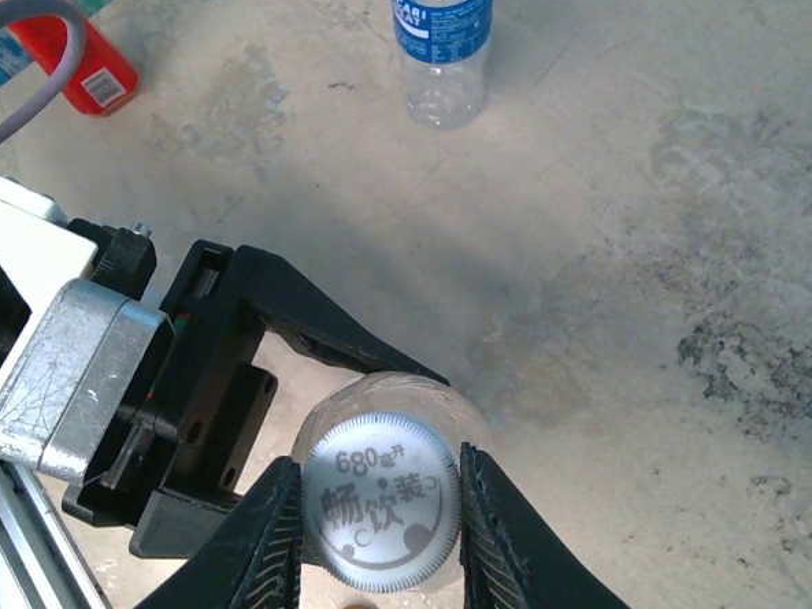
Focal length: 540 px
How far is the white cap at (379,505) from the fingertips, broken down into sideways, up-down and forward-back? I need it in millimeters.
0 left, 1 down, 4 back
